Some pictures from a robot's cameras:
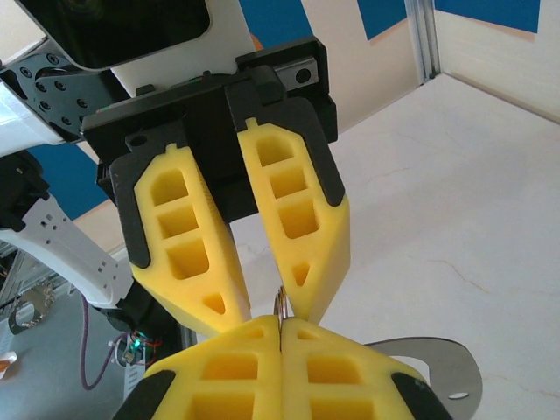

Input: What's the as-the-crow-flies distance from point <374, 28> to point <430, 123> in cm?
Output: 24.6 cm
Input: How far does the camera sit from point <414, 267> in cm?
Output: 50.7 cm
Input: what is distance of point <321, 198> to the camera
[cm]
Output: 10.2 cm
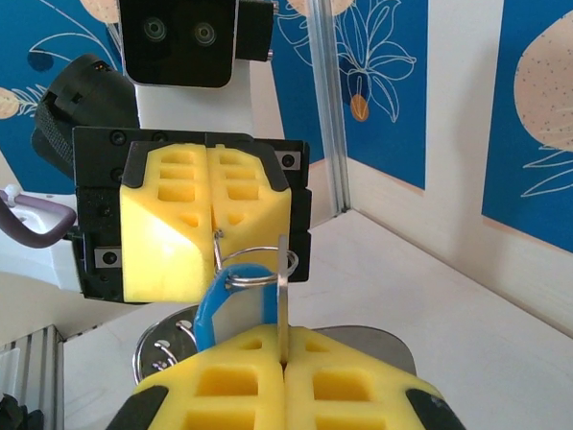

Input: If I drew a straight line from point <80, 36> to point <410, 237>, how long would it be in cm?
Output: 73.5 cm
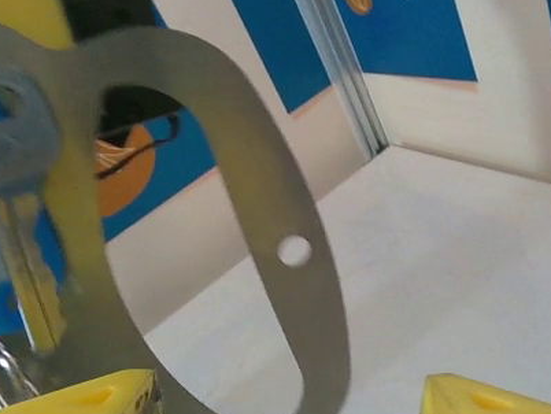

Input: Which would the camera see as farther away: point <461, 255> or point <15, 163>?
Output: point <461, 255>
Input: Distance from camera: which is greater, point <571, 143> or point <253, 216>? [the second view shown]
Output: point <571, 143>
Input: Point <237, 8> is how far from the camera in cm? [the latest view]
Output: 82.0 cm
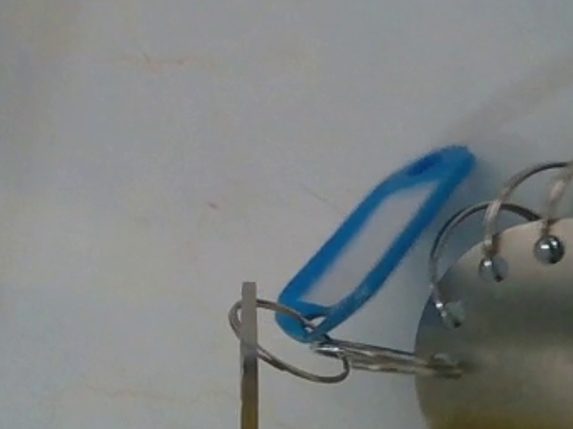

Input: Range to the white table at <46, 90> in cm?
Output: 21.2 cm
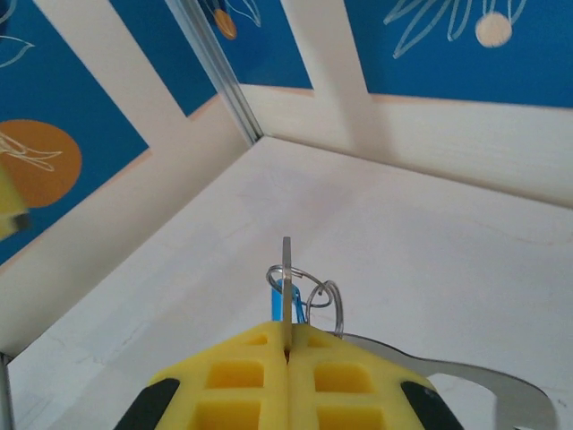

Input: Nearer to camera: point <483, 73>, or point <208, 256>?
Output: point <483, 73>
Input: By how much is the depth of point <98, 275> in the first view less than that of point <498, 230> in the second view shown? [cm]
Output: 13.4 cm
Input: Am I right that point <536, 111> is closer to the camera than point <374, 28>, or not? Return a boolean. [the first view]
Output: true
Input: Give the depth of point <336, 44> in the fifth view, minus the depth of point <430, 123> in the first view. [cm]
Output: -15.9 cm
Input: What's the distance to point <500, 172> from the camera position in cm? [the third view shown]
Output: 74.8 cm
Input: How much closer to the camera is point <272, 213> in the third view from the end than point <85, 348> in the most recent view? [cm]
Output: 47.9 cm
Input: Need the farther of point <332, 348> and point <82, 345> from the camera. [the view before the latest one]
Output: point <82, 345>
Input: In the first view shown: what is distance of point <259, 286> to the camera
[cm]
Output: 60.6 cm
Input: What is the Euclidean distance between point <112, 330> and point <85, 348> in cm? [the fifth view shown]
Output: 5.3 cm
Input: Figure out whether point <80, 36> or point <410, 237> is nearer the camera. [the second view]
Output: point <80, 36>
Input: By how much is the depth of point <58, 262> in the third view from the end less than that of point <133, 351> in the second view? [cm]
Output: 57.1 cm
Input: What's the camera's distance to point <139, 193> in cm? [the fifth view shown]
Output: 78.2 cm
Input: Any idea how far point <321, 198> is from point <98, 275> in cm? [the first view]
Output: 47.9 cm
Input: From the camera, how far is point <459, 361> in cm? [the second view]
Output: 55.6 cm
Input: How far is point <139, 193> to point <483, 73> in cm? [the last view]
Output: 68.0 cm
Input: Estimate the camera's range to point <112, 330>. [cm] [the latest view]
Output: 60.5 cm
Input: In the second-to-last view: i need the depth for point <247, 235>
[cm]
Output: 15.2 cm
